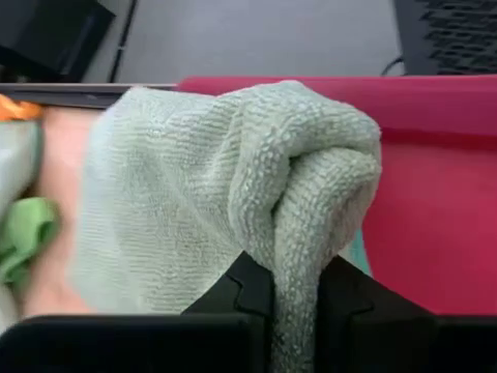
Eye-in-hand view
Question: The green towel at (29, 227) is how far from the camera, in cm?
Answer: 34.4

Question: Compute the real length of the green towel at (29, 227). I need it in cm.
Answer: 9.4

